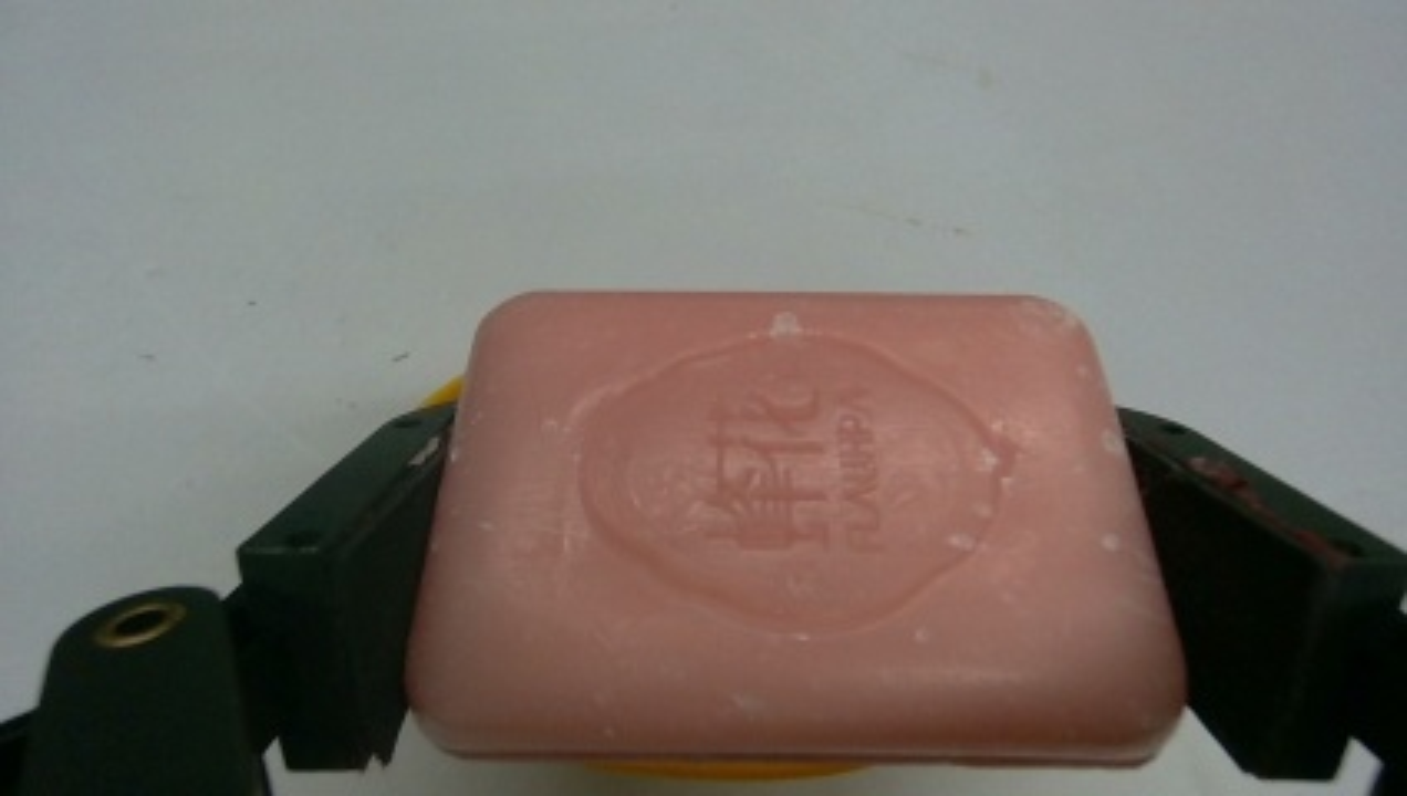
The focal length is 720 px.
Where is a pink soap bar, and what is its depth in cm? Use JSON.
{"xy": [798, 532], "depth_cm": 7.2}
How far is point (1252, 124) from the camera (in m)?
0.24
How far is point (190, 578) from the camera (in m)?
0.16
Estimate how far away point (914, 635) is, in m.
0.07
